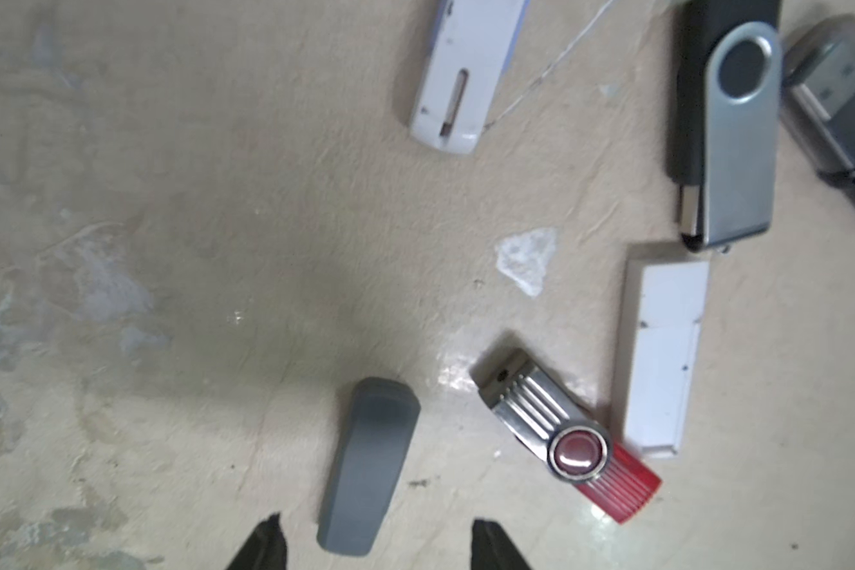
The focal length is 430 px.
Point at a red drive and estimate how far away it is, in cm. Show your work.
Pixel: (532, 404)
Opposite edges: (545, 463), (589, 417)
Span in the image = √((589 − 545)² + (463 − 417)²) = 64 px
Actual span ≈ 1.6 cm
Distance = focal length × actual span / span in the image = 430 × 1.6 / 64 = 10.8 cm
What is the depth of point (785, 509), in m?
0.144
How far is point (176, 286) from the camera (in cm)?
11.1
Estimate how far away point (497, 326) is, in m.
0.119
